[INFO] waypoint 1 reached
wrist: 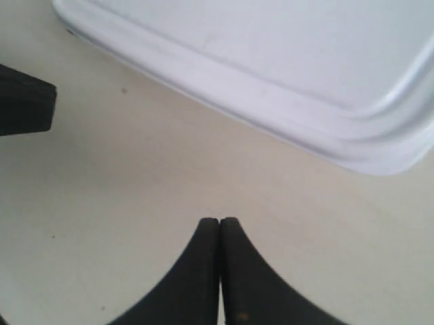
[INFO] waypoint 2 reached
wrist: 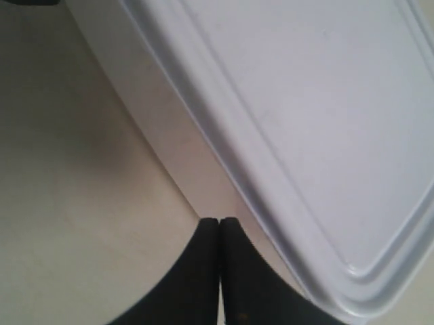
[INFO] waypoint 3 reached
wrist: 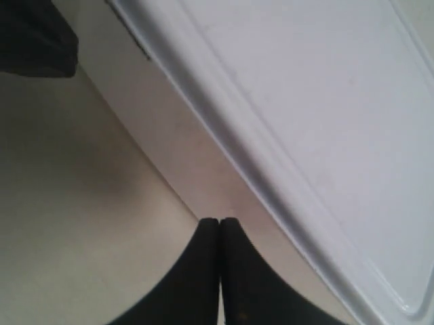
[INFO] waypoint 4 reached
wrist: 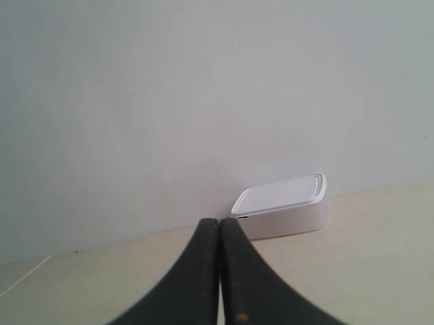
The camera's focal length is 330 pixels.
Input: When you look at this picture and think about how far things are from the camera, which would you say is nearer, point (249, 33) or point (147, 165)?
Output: point (249, 33)
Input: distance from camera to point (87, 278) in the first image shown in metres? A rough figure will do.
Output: 0.22
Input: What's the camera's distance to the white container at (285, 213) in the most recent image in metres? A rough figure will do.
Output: 0.64
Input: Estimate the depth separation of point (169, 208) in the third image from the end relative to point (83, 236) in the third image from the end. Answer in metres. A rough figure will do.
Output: 0.02
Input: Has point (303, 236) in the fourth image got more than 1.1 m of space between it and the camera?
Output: No
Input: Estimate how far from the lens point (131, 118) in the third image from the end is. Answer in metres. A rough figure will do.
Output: 0.16
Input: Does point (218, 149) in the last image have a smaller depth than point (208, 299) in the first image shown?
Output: No
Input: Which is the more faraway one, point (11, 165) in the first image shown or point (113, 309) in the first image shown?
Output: point (11, 165) in the first image shown
